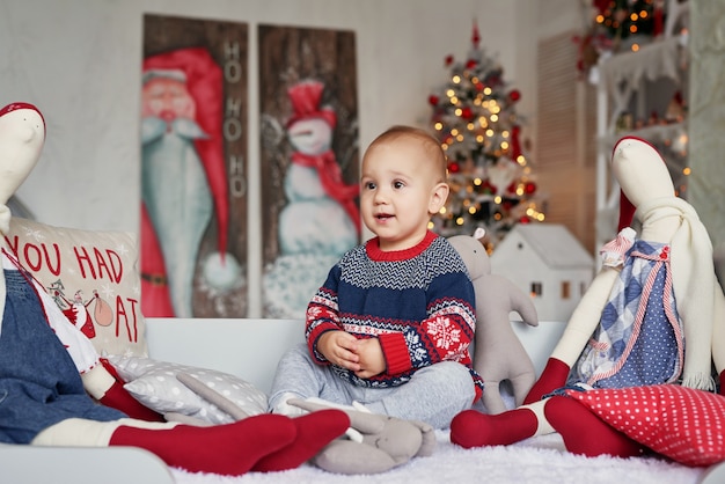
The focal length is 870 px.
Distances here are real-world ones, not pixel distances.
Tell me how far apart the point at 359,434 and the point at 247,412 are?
0.96ft

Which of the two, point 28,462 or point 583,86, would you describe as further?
point 583,86

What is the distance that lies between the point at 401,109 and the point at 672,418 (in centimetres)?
428

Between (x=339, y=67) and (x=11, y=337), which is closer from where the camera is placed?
(x=11, y=337)

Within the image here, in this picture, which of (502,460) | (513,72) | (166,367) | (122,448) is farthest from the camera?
(513,72)

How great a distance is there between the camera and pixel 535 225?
4.68m

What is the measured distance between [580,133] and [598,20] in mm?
854

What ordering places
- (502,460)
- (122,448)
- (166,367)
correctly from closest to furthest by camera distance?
1. (122,448)
2. (502,460)
3. (166,367)

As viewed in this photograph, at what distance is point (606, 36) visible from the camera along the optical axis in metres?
4.57

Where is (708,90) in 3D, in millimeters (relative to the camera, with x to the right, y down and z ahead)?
(1474, -645, 3705)

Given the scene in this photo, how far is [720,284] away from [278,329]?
0.97 m

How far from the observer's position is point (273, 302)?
5027 mm

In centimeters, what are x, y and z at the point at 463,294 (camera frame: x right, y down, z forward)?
(20, 10, 168)

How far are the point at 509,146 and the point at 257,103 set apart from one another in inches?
58.6

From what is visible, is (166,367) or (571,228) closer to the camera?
(166,367)

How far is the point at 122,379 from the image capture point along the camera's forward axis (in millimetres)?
1681

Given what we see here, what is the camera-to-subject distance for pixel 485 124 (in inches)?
198

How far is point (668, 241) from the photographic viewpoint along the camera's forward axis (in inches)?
69.7

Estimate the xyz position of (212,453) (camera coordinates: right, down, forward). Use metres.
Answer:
(-0.21, 0.29, 1.21)

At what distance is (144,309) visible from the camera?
4879 millimetres

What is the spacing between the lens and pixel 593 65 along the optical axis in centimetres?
481

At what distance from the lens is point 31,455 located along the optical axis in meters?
1.13

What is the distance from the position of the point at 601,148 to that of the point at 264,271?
2.01 m
